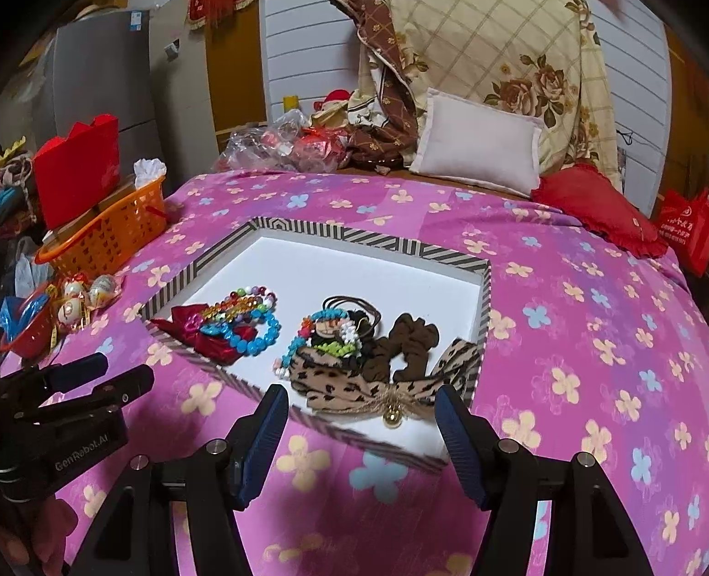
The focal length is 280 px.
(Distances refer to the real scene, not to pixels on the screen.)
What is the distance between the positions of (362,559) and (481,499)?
12.0cm

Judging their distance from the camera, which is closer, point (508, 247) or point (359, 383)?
point (359, 383)

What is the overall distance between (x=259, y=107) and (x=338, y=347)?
1.282 meters

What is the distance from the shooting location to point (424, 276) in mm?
320

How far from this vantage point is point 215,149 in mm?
1245

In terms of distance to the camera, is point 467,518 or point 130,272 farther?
point 130,272

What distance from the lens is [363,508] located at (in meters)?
0.138

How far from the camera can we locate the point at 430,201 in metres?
0.504

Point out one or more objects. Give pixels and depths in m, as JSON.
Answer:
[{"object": "leopard bow", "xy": [354, 386], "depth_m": 0.186}, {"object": "tray", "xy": [326, 240], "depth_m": 0.368}]

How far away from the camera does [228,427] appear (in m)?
0.185

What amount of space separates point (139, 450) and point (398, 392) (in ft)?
0.740

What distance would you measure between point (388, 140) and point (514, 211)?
500 mm

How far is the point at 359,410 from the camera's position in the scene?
182mm

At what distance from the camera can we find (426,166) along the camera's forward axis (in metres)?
0.786

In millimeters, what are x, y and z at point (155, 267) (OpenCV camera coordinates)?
(-330, -43, 385)

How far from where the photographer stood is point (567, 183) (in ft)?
1.924

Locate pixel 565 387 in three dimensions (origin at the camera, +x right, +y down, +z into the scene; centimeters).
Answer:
(19.6, 8.6, 19.5)

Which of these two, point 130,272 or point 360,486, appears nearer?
point 360,486
